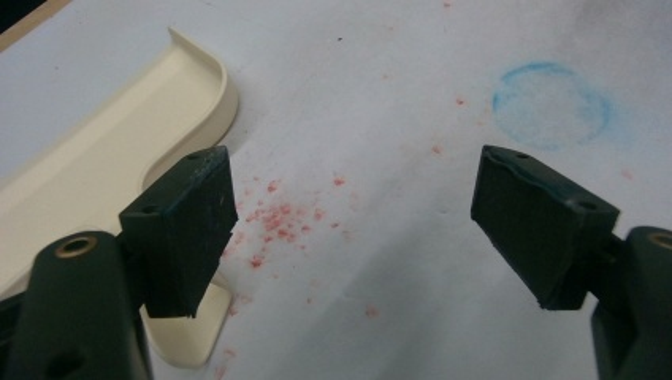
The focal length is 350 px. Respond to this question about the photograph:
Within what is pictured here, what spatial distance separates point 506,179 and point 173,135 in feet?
0.578

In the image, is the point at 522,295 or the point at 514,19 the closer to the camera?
the point at 522,295

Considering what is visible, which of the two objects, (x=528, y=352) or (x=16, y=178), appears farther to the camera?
(x=16, y=178)

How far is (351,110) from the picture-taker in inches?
6.89

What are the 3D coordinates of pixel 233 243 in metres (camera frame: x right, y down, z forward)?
(-0.046, 0.024, 0.155)

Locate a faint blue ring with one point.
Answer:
[552,95]

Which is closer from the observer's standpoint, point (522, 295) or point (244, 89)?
point (522, 295)

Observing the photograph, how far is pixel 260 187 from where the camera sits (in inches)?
6.53

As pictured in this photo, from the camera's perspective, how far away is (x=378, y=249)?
138 mm

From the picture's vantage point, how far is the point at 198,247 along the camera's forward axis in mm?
85

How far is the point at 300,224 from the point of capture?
0.498ft

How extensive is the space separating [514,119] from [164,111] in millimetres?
192

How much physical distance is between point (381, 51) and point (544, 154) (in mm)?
100

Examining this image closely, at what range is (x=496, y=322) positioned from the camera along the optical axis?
11.7 cm

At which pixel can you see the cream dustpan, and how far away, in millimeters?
[97, 181], 193 millimeters

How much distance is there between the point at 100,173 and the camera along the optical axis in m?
0.196

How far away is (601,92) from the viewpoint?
14.7cm

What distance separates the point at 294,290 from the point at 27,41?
1.109ft

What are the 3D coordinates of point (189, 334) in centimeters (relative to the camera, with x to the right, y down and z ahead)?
(-5.8, 5.7, 13.5)
